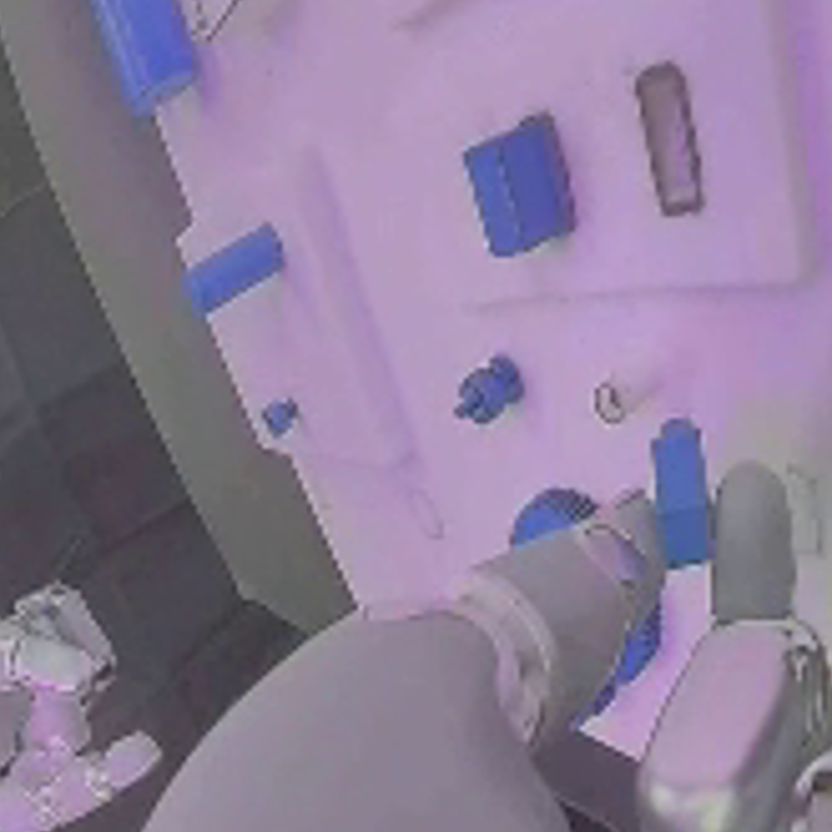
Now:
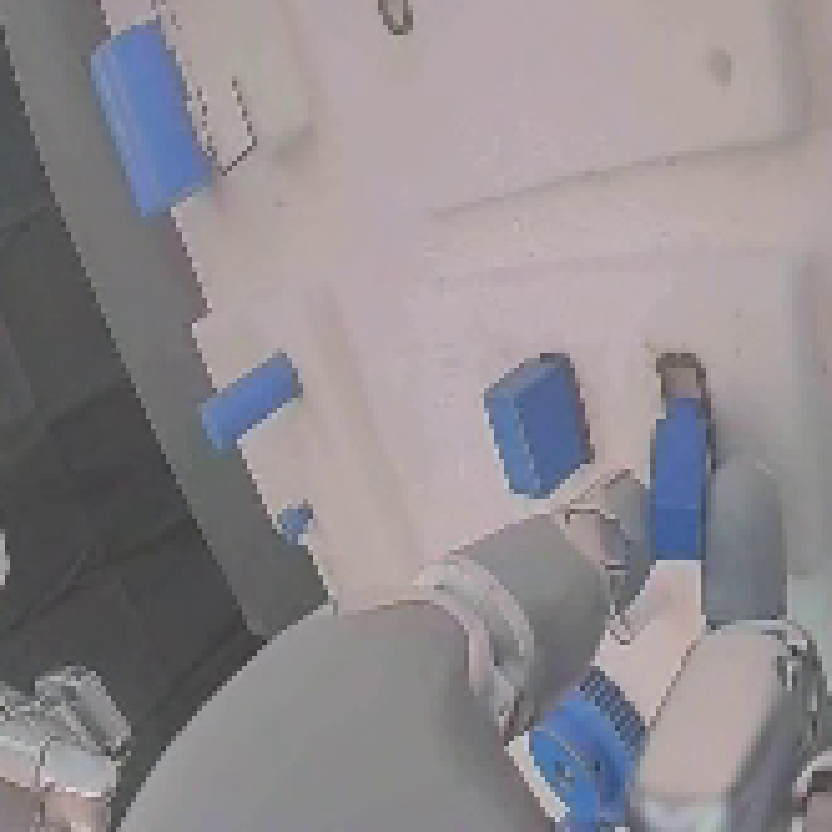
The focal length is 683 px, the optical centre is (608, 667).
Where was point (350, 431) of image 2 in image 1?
[333, 286]
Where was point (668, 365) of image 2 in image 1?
[645, 81]
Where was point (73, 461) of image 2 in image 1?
[65, 446]
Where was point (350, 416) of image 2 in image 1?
[336, 279]
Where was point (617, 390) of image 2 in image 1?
[597, 133]
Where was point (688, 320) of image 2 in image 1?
[663, 35]
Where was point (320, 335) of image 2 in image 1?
[305, 199]
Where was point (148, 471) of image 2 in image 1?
[141, 455]
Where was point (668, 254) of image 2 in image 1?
out of view
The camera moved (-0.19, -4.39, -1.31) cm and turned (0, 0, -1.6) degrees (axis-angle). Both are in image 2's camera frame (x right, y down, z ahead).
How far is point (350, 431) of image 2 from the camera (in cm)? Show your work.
Same point in image 1: (333, 286)
Lens distortion: too large to triangulate
Estimated depth ≈ 23.5 cm
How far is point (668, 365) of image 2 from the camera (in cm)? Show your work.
Same point in image 1: (645, 81)
Lens distortion: too large to triangulate
Estimated depth ≈ 12.8 cm
